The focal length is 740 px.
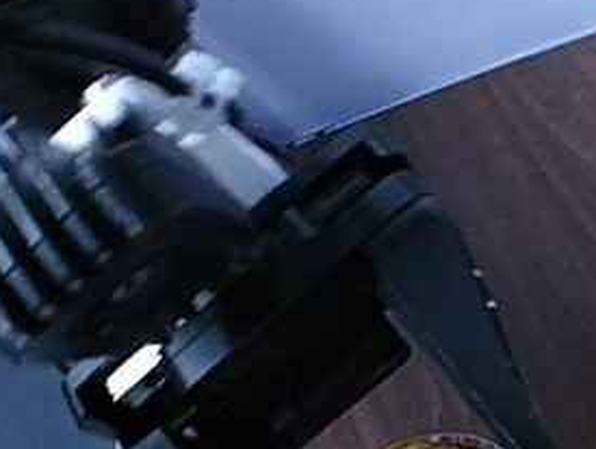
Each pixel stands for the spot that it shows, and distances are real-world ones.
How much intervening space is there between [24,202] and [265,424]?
12.1 cm

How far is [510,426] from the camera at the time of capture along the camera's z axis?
13.9 centimetres

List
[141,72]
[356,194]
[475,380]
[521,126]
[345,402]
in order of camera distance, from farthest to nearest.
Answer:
[521,126], [345,402], [356,194], [475,380], [141,72]

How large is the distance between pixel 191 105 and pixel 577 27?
661 mm

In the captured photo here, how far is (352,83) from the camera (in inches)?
27.68

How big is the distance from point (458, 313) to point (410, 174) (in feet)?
0.106

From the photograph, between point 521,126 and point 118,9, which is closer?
point 118,9

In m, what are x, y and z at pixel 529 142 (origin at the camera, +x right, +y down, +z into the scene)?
(0.179, -0.066, 0.551)

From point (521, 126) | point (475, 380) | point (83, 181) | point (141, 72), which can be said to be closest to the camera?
point (83, 181)

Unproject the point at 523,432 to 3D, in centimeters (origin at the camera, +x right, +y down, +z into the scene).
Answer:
(4.5, 4.2, 13.9)

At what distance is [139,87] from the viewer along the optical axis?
116 millimetres

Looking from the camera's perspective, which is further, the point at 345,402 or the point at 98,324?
the point at 345,402

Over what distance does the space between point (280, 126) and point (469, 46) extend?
0.657ft

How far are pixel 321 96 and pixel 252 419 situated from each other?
0.549m

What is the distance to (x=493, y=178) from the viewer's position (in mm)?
538

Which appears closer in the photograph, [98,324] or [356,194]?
[98,324]

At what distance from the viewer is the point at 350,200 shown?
0.542 ft

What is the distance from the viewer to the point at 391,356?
0.650 ft

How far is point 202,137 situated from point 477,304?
64 millimetres

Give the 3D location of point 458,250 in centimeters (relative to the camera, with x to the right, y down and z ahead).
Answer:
(3.3, 0.5, 14.9)

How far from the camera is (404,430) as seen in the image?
423 millimetres

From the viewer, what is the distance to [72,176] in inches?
3.49

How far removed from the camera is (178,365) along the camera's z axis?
0.527 feet
